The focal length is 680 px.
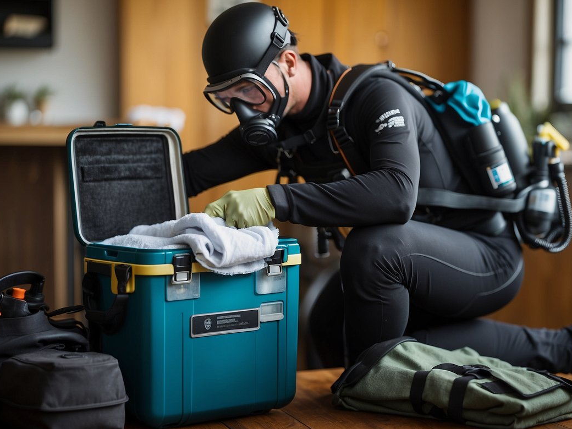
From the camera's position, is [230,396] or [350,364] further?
[350,364]

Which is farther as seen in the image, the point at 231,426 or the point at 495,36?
the point at 495,36

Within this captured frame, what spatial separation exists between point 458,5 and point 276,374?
3.34 m

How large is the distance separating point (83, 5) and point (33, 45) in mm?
364

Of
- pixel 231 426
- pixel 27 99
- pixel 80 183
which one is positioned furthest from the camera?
pixel 27 99

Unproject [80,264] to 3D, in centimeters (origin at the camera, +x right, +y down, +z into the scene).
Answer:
(-100, 25, 333)

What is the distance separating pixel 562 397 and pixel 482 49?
10.4 feet

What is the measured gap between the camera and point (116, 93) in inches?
146

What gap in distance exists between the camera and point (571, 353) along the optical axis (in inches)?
65.9

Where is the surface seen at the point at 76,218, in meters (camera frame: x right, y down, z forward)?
(-0.46, 0.01, 1.50)

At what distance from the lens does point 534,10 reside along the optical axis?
3762mm

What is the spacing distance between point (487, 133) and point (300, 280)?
49.0 inches

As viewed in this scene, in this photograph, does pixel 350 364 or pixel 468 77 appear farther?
pixel 468 77

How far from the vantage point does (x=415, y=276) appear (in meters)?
1.48

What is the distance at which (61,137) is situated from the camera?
2.86 metres

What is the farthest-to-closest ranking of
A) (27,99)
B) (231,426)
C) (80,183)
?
(27,99) → (80,183) → (231,426)

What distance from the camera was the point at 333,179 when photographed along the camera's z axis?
166cm

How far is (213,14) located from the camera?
3.59m

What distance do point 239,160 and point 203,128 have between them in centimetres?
181

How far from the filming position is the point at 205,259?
4.07 feet

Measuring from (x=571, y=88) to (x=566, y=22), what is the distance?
362 millimetres

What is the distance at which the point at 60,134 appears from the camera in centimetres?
287

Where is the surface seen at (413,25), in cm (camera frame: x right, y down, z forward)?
(75, -110, 397)
